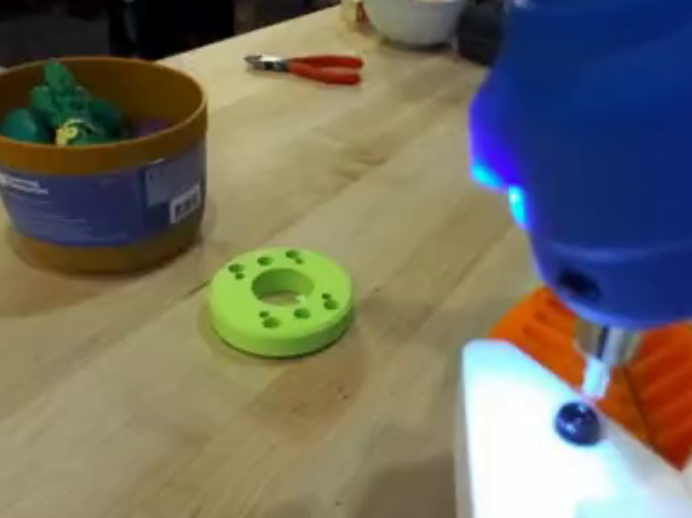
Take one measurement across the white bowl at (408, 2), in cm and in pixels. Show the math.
True span ≈ 12.8 cm
Opposite edges: (363, 7), (464, 7)
Span in the image = 464 - 363 = 101 px
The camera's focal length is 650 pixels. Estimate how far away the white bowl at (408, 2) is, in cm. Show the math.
Depth = focal length × true span / span in the image = 650 × 12.8 / 101 = 82.4 cm
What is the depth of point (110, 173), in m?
0.374
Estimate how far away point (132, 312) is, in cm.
40.2
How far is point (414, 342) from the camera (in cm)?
41.0
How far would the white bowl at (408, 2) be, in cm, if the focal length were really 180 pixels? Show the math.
Depth = focal length × true span / span in the image = 180 × 12.8 / 101 = 22.8 cm
